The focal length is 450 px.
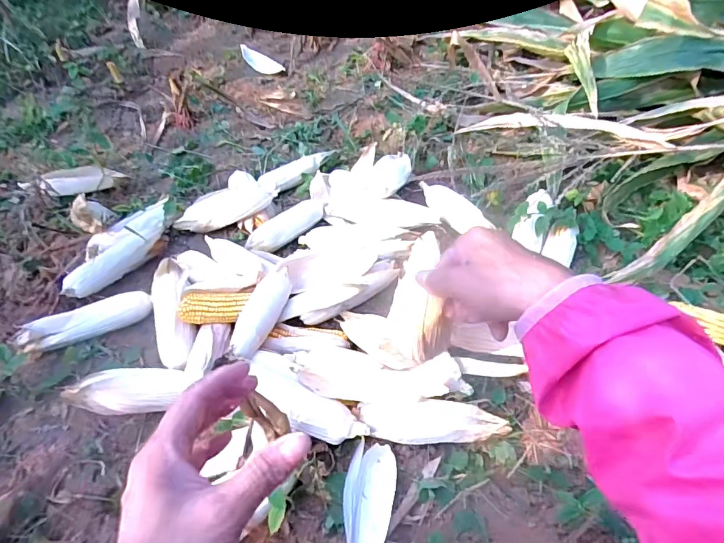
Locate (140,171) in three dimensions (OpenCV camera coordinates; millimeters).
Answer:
(-581, -263, 1197)

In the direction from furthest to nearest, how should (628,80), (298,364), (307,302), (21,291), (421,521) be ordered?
(628,80) > (21,291) > (307,302) > (298,364) > (421,521)

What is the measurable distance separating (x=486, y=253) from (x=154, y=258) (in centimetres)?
81.2

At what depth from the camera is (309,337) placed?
0.765m

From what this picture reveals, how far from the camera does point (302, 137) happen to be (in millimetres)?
1201

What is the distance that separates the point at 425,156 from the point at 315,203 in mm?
304

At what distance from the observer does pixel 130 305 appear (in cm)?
85.3

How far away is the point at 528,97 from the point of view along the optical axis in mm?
1128

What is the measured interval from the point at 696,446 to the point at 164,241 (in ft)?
3.124

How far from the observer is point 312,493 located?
64.3 centimetres

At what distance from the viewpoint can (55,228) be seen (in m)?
0.996

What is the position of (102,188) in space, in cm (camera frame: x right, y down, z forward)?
(-61.5, -19.7, 108.2)

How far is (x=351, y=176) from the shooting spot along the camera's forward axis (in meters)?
0.996

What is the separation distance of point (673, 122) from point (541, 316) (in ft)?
3.067

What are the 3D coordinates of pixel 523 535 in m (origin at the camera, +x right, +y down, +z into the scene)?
(0.209, 0.341, 0.587)

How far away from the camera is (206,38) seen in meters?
1.667

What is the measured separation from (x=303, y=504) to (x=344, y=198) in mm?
617

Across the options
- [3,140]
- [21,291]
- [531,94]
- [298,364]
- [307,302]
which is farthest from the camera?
[3,140]

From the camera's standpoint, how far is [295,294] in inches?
31.59

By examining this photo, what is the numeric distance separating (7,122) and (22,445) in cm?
108.0

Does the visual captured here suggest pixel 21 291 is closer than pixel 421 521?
No

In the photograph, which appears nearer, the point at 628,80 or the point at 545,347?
the point at 545,347

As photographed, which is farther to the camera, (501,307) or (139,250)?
(139,250)
